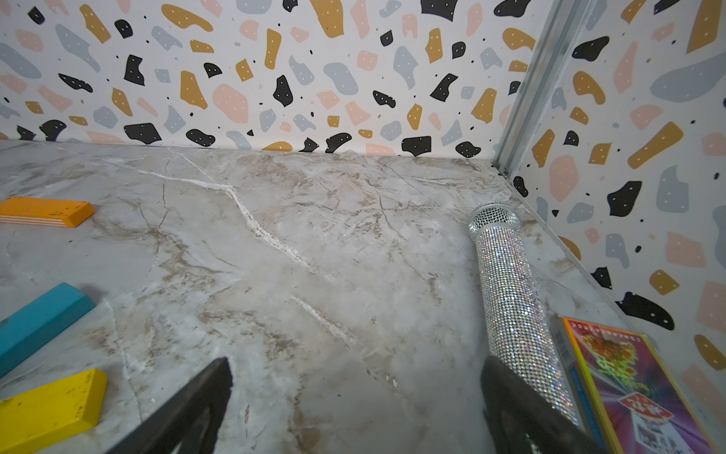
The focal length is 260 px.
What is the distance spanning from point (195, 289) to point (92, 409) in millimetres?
90

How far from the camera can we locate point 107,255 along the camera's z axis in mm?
245

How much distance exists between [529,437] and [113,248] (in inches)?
13.79

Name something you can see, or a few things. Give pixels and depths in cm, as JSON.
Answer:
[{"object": "red patterned card box", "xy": [630, 385], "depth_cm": 17.1}, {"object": "glittery silver microphone", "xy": [511, 294], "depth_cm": 20.3}]

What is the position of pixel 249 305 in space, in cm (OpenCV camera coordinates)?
(-9.7, 6.2, 21.6)

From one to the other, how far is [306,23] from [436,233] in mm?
334

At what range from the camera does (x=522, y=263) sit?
21.9cm

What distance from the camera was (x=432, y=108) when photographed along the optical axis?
0.437 m

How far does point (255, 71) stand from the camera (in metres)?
0.400

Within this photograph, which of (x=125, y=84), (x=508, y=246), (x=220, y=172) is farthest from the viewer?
(x=125, y=84)

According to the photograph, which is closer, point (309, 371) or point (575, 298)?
point (309, 371)

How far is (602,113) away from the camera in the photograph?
0.328 m

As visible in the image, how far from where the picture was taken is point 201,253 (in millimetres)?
255

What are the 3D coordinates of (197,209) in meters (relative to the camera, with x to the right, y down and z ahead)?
(-0.202, -0.020, 0.306)

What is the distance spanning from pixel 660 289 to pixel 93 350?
50.3cm

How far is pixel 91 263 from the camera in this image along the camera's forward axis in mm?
236

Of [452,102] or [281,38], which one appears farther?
[452,102]

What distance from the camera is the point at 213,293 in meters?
0.222
